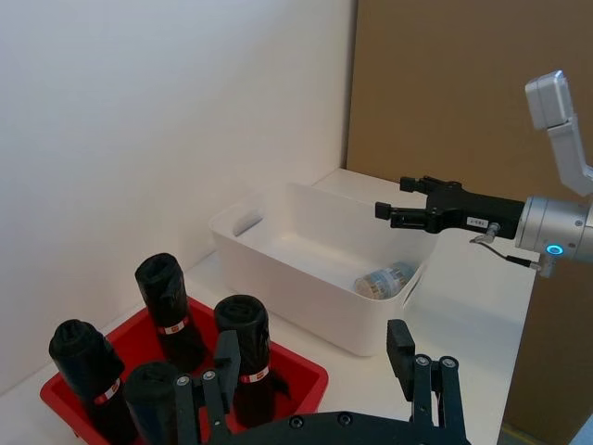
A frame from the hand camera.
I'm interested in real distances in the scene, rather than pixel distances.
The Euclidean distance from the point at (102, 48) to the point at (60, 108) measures 8 cm.
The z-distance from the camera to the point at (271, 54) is 64 cm.
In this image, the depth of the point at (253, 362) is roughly 33 cm.
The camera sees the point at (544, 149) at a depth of 70 cm.
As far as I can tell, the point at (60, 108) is 39 cm from the camera.
